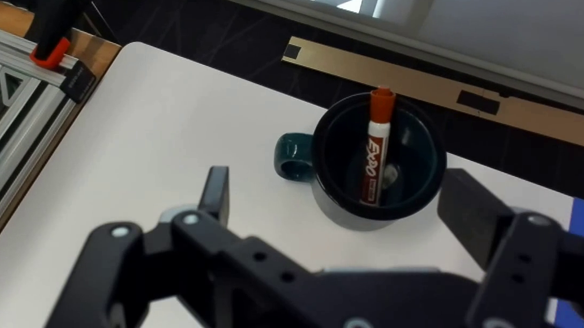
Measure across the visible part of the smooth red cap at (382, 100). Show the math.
Real span ≈ 2.9 cm
Edges: (382, 123), (383, 86)
Apparent span = √((383 - 382)² + (123 - 86)²) = 37 px
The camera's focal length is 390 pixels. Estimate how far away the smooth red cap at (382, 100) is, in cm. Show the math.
Distance from the camera = focal length × real span / apparent span = 390 × 2.9 / 37 = 30.6 cm
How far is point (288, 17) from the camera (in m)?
1.376
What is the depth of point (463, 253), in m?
0.361
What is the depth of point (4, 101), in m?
0.405
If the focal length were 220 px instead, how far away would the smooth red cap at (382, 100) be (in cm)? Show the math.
Distance from the camera = focal length × real span / apparent span = 220 × 2.9 / 37 = 17.2 cm
